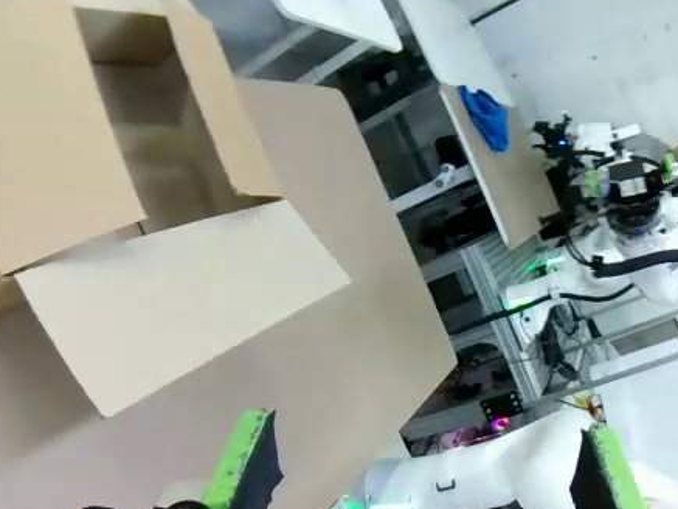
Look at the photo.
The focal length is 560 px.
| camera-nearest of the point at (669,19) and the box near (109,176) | the box near (109,176) |
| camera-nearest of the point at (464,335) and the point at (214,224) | the point at (214,224) |
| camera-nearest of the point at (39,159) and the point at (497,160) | the point at (39,159) |
